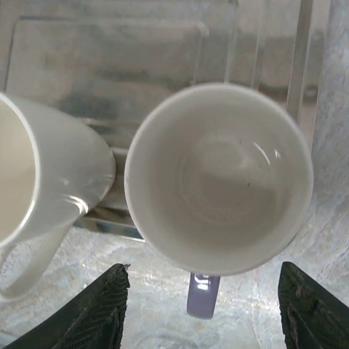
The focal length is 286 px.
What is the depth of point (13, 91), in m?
0.25
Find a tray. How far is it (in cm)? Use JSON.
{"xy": [108, 51], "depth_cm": 23.4}
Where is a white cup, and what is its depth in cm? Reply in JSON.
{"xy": [6, 167], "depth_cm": 18.8}
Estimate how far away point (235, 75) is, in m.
0.21
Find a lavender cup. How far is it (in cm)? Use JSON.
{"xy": [218, 178], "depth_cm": 21.4}
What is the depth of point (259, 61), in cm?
21.2
